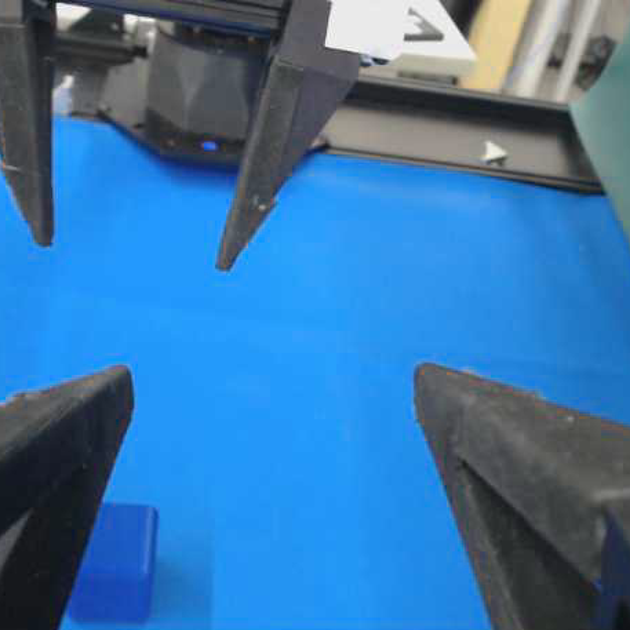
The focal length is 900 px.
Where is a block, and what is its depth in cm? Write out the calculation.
Location: (117, 563)
Edges: (109, 622), (119, 504)
Span in pixels = √((119 − 109)² + (622 − 504)²) = 118 px
True span ≈ 5.5 cm
Depth = focal length × true span / span in pixels = 900 × 5.5 / 118 = 41.9 cm
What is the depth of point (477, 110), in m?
0.915
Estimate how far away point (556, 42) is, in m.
2.809
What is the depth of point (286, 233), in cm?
69.6
